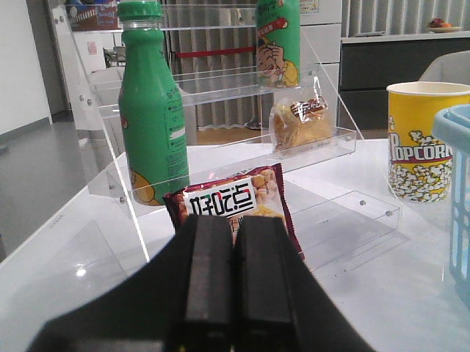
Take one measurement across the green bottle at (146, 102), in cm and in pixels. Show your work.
Actual size ≈ 6.2 cm
Endpoints: (119, 106), (181, 97)
Size in pixels = sqrt((181 - 119)^2 + (106 - 97)^2) = 63 px
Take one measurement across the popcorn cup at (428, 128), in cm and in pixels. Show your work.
Actual size ≈ 19.5 cm
Endpoints: (428, 81), (428, 202)
Size in pixels = 202 - 81 = 121 px
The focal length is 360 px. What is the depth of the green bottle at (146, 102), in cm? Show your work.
Depth = focal length * actual size / size in pixels = 360 * 6.2 / 63 = 35.4 cm
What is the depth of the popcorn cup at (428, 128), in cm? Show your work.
Depth = focal length * actual size / size in pixels = 360 * 19.5 / 121 = 58.0 cm
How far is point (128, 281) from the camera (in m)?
0.077
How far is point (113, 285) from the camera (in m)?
0.421
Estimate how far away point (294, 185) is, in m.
0.671
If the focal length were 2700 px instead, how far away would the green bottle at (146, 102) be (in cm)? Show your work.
Depth = focal length * actual size / size in pixels = 2700 * 6.2 / 63 = 265.7 cm
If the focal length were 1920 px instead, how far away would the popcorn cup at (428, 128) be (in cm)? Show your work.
Depth = focal length * actual size / size in pixels = 1920 * 19.5 / 121 = 309.4 cm
